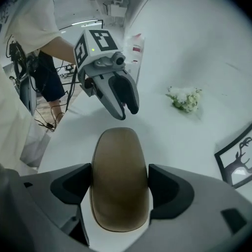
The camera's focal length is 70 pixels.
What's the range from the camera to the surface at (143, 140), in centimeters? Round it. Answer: 19 centimeters
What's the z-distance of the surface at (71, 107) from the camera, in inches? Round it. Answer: 9 inches
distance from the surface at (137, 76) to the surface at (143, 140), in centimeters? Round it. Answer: 140 centimeters
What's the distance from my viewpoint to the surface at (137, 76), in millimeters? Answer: 1222 millimeters
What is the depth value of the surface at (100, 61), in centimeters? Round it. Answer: 11 centimeters
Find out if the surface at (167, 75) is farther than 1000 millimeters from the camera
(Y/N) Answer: N
